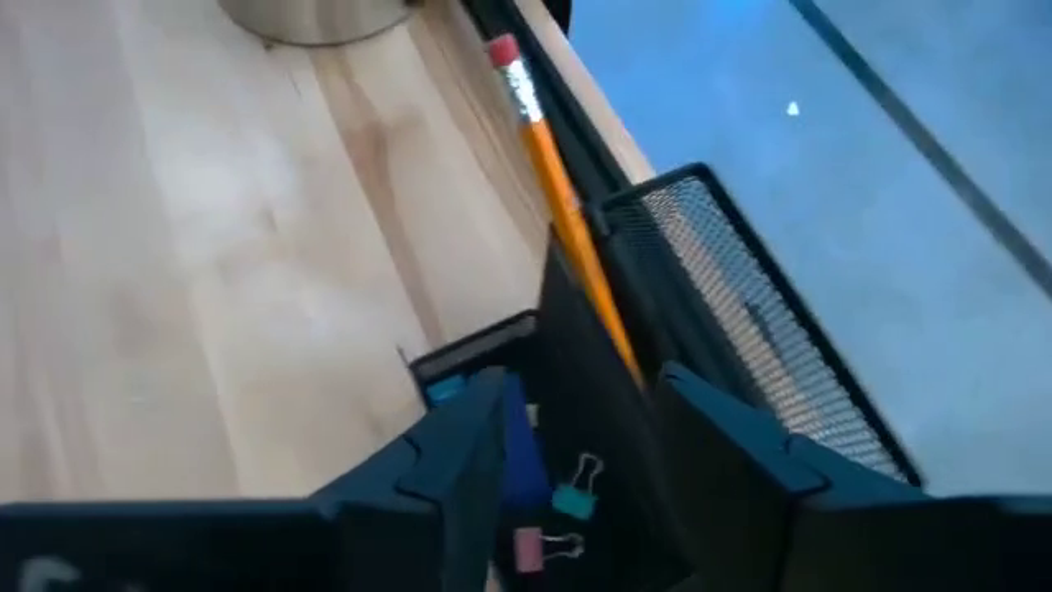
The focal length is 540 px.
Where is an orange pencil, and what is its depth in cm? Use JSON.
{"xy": [571, 229], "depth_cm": 14.2}
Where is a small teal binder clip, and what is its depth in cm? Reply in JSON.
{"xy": [576, 499], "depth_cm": 19.4}
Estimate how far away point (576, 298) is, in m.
0.157
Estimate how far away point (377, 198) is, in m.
0.263
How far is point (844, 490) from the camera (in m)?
0.061
